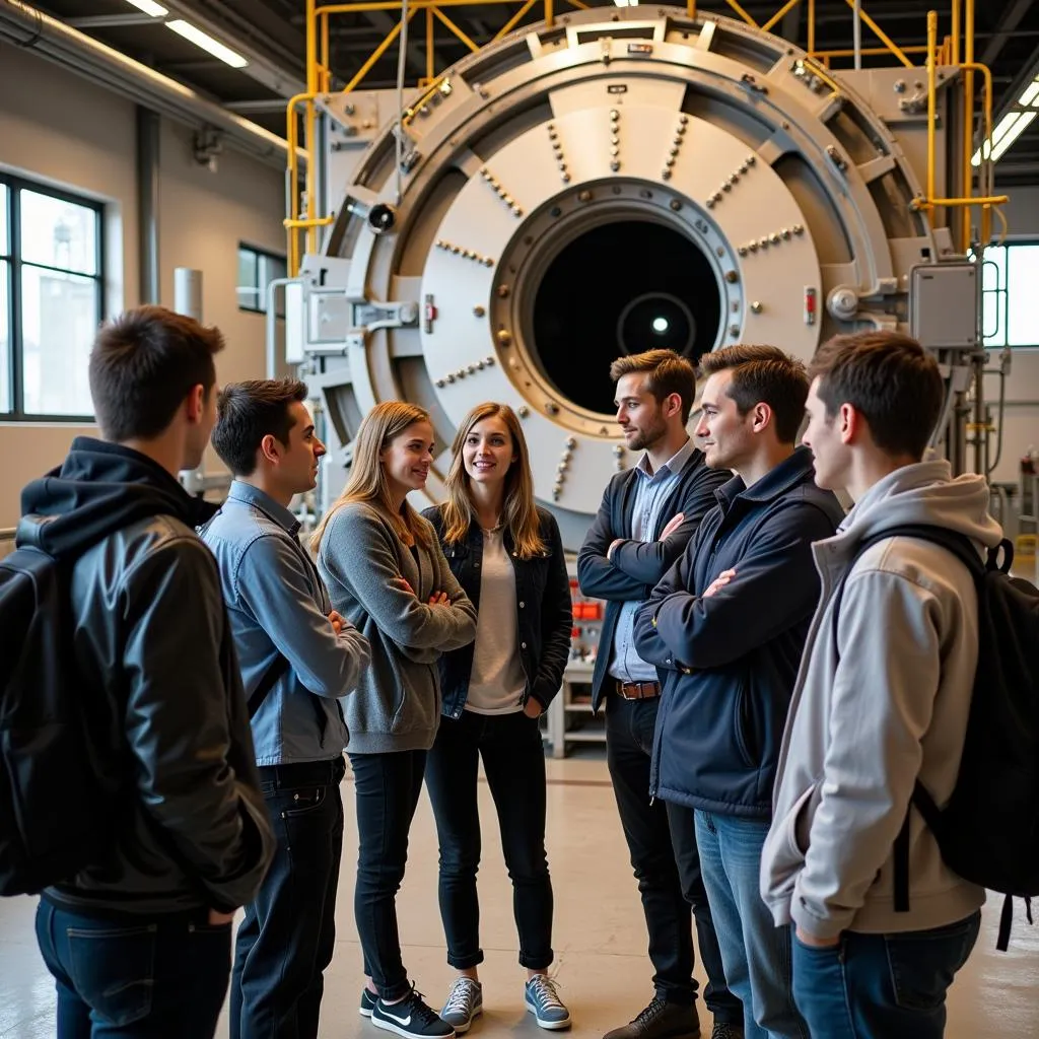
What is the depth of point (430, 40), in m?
4.742
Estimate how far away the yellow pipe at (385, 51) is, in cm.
450.0
